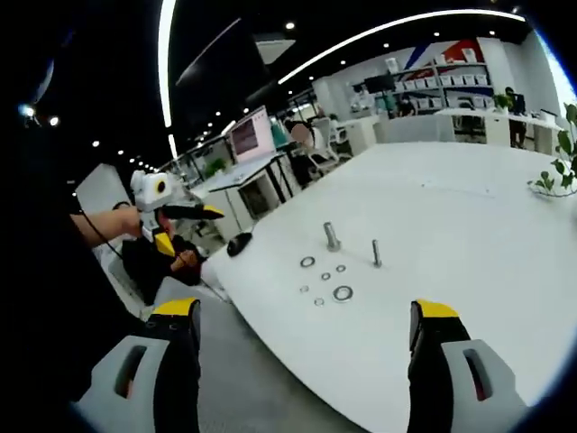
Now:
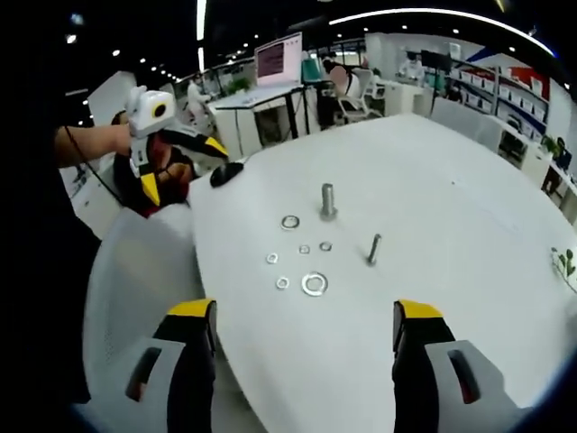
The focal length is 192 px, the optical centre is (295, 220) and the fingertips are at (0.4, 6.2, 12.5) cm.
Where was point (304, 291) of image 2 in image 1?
[337, 301]
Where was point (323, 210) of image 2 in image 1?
[329, 244]
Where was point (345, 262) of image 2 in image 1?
[359, 273]
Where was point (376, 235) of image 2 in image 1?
[373, 241]
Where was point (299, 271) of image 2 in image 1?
[328, 290]
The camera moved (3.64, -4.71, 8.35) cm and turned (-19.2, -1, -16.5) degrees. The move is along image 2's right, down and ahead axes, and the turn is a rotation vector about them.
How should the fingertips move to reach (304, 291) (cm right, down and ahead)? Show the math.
Match in image 1: (337, 301)
Lens distortion: too large to triangulate
Depth by eye ≈ 24.4 cm
Right of the camera ≈ 1.3 cm
Down from the camera ≈ 9.6 cm
Offset = (right, down, depth) - fingertips = (1.3, 9.6, 24.4) - (0.4, 6.2, 12.5) = (0.9, 3.4, 11.9) cm
Between the fingers? no
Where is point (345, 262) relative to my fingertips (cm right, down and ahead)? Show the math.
Match in image 1: (359, 273)
Lens distortion: too large to triangulate
Depth by eye ≈ 26.6 cm
Right of the camera ≈ 7.3 cm
Down from the camera ≈ 6.2 cm
Offset = (right, down, depth) - fingertips = (7.3, 6.2, 26.6) - (0.4, 6.2, 12.5) = (6.9, 0.0, 14.1) cm
Between the fingers? no
